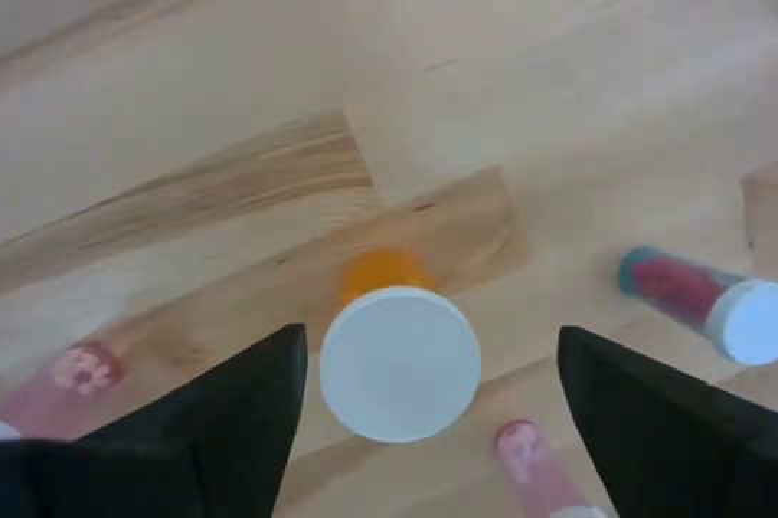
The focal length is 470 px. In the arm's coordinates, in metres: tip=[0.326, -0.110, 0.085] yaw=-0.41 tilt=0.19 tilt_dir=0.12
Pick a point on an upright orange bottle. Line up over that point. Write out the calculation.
Upright orange bottle: at (399, 359)
Spot straight below the gripper: (423, 323)
Offset right in the picture ≈ -0.006 m
Offset up in the picture ≈ -0.009 m
Picture right, in the arm's axes = (cos(yaw), sin(yaw)) = (cos(-0.41), sin(-0.41)) = (0.917, -0.399)
Picture up, in the arm's axes = (-sin(yaw), cos(yaw)) = (0.399, 0.917)
Move = offset right * picture right + offset up * picture up = -0.006 * (0.917, -0.399) + (-0.009) * (0.399, 0.917) = (-0.009, -0.006) m
New position = tip + move = (0.326, -0.110) + (-0.009, -0.006) = (0.317, -0.116) m
Distance to move = sqrt((-0.009)^2 + (-0.006)^2) = 0.011 m
Lined up to begin with (within 0.02 m)? 0.011 < 0.02, so yes
